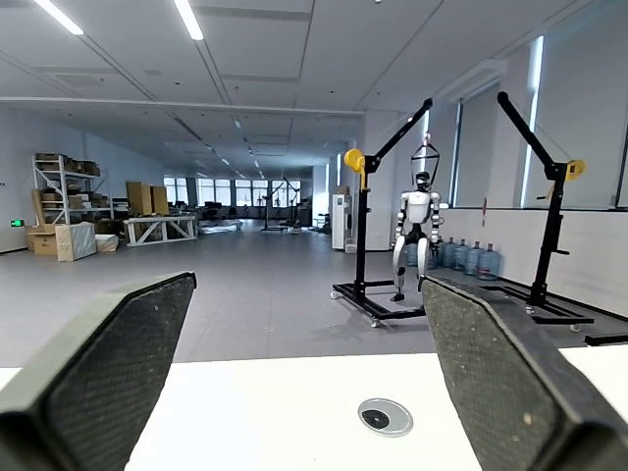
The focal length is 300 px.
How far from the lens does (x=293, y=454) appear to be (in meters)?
0.277

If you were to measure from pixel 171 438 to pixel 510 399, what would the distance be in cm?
33.5

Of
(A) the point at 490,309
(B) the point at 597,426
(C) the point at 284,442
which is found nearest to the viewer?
(B) the point at 597,426

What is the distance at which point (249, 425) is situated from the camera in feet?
1.027

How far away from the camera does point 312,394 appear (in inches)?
14.25

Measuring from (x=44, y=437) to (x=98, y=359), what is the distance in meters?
0.014

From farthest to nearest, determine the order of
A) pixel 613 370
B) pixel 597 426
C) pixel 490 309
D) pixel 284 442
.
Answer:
pixel 613 370
pixel 284 442
pixel 490 309
pixel 597 426

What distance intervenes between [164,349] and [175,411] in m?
0.316

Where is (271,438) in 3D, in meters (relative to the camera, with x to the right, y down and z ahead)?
(-0.042, 0.179, 0.296)

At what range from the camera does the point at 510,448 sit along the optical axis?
0.055 meters

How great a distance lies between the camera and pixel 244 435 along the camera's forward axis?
30.0cm

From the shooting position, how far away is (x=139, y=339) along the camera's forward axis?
6.7 centimetres

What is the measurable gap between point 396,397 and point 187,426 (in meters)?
0.234

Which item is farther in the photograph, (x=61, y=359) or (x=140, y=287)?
(x=140, y=287)

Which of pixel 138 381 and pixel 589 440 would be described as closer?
pixel 589 440

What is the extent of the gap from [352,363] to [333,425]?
12.5cm

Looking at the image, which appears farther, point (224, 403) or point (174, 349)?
point (224, 403)

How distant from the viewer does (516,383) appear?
5.5 centimetres

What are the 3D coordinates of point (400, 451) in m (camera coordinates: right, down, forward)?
(0.082, 0.182, 0.280)

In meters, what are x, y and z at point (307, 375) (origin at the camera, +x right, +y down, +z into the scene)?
(-0.008, 0.159, 0.403)

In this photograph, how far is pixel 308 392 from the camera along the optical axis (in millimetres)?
366

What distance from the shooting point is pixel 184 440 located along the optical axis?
0.961 ft

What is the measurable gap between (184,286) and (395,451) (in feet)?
0.927
